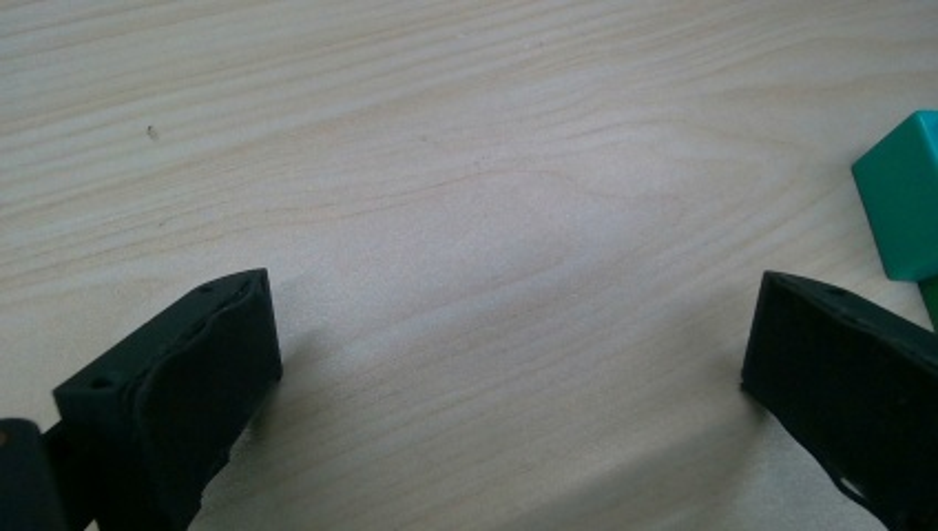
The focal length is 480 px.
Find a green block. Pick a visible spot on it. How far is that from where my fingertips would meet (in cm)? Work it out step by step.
Where the fingertips would meet: pixel (509, 297), depth ≈ 11.4 cm
Green block: pixel (897, 169), depth ≈ 10.5 cm
Ahead = object depth - fingertip depth = 10.5 - 11.4 = -0.9 cm
Right of the fingertips ≈ 8.5 cm
Down from the fingertips ≈ -2.9 cm
Distance = √(ahead² + right² + down²) = √((-0.9)² + 8.5² + (-2.9)²) = 9.0 cm
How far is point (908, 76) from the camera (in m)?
0.132
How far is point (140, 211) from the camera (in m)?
0.114
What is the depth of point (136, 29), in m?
0.142
